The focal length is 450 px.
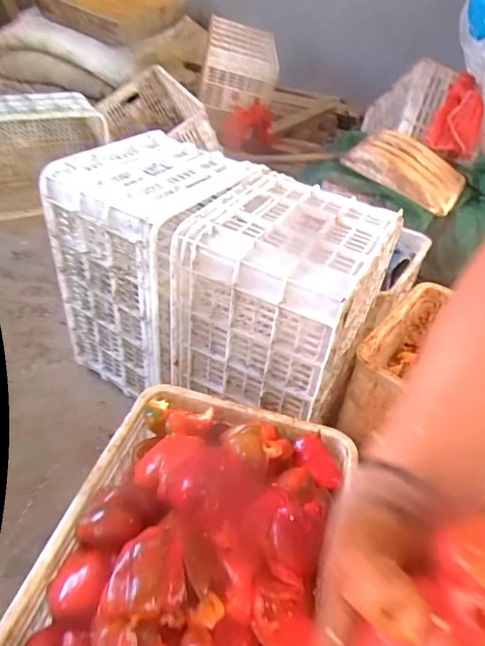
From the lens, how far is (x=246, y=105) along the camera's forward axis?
2204 millimetres

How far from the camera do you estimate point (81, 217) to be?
0.825m

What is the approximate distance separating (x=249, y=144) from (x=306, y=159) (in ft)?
1.806

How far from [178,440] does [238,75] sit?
1907mm

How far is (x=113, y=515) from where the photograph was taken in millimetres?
560

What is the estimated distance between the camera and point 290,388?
771mm

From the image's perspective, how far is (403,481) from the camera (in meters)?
0.279

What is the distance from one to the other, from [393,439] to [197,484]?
0.337 meters

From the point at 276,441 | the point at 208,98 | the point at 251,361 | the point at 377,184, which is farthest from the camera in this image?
the point at 208,98

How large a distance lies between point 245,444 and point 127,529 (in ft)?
0.615

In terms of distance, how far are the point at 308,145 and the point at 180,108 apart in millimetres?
750

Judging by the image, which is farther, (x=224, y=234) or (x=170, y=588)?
(x=224, y=234)

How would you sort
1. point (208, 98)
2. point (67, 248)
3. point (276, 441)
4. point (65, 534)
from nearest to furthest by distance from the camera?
point (65, 534) → point (276, 441) → point (67, 248) → point (208, 98)

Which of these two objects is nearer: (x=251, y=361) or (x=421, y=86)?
(x=251, y=361)

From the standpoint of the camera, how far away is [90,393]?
1105 millimetres

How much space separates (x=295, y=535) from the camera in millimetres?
547

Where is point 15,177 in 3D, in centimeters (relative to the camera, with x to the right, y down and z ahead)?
(-99.5, -63.7, 197.5)

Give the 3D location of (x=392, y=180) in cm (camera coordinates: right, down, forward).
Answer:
(48.1, -45.7, 144.7)

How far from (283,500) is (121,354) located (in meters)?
0.549

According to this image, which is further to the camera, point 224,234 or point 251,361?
point 251,361

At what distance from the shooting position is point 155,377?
97.7cm

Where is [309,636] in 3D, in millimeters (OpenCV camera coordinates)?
(71, 334, 480)

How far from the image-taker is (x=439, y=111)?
5.703ft
